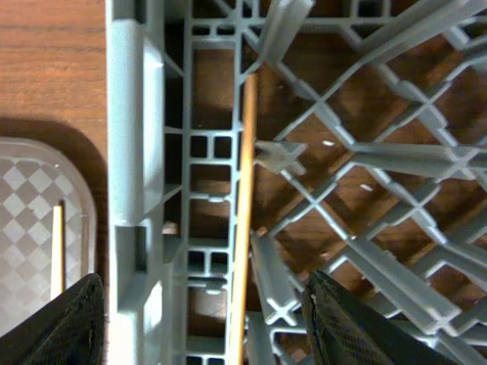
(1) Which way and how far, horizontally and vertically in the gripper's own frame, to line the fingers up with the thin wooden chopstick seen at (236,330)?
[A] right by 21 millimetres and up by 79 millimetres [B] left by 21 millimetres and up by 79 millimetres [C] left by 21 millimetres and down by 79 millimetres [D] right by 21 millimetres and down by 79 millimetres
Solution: D
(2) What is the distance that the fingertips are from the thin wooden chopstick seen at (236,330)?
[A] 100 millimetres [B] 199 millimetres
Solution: A
